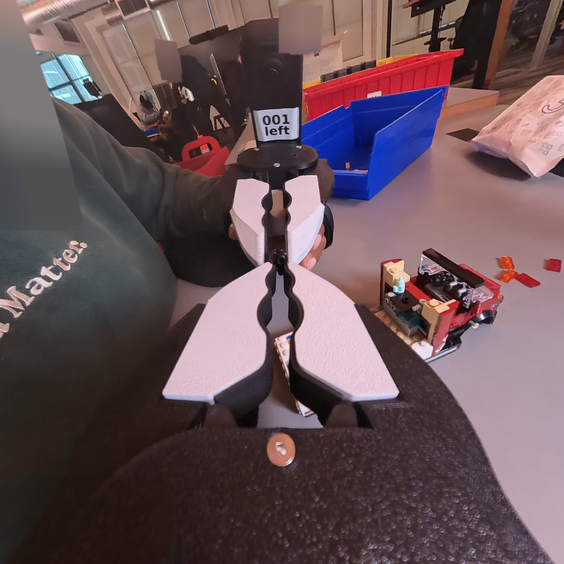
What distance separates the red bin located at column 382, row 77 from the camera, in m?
~0.660 m
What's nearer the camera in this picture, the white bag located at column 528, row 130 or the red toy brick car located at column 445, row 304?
The red toy brick car
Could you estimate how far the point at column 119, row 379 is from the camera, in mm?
~228 mm
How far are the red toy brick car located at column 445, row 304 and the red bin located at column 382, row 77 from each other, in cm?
~78.5 cm
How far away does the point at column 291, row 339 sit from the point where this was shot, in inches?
~3.2 in
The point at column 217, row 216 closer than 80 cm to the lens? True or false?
True
